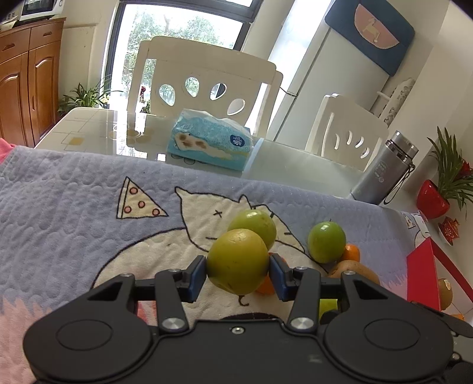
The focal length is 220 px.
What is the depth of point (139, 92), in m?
0.426
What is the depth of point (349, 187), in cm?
49.5
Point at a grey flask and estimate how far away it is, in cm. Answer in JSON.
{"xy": [384, 168], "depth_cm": 38.7}
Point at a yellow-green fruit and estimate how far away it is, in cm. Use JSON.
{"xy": [238, 261], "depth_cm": 12.5}
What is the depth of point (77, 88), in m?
1.190
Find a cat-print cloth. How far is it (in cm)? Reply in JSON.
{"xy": [74, 212], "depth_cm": 17.7}
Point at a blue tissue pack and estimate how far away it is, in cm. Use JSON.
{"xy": [210, 141], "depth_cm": 32.7}
